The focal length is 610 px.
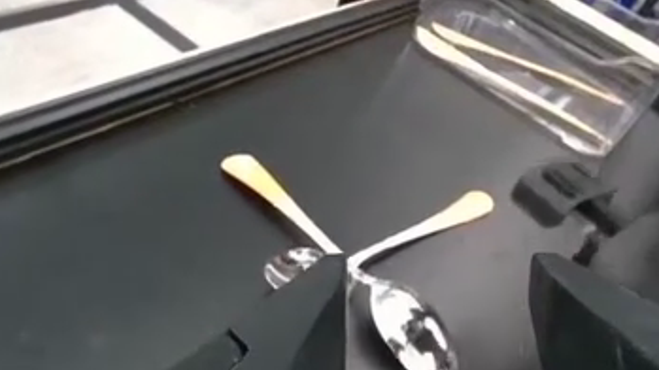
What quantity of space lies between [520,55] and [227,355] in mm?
627

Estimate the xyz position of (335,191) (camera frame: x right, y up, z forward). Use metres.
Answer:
(0.005, -0.004, 0.423)

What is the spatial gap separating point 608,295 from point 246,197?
0.329m

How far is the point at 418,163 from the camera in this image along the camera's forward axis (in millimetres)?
469

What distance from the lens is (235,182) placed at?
0.407m

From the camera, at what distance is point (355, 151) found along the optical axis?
460 mm

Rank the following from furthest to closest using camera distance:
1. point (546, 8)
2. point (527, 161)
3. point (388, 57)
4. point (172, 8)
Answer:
point (172, 8) > point (546, 8) > point (388, 57) > point (527, 161)

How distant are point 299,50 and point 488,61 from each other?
0.678ft

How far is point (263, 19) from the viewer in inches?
89.86

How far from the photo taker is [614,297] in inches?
3.25

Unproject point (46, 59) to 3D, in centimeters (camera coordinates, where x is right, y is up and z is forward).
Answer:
(-79.9, 35.8, 180.3)

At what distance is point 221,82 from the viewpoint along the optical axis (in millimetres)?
481

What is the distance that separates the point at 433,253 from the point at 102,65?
1.661 meters

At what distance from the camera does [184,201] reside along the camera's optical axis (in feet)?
1.263

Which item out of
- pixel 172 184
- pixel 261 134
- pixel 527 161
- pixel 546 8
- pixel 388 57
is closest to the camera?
pixel 172 184

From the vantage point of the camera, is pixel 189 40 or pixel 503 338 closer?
pixel 503 338

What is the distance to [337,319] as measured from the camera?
0.088 metres

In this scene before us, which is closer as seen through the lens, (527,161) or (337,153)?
(337,153)

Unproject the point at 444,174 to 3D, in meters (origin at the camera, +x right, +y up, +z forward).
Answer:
(0.089, 0.008, 0.467)

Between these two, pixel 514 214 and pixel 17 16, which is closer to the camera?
pixel 514 214

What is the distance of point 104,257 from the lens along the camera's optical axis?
1.120 ft

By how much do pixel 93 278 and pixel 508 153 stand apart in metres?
0.336
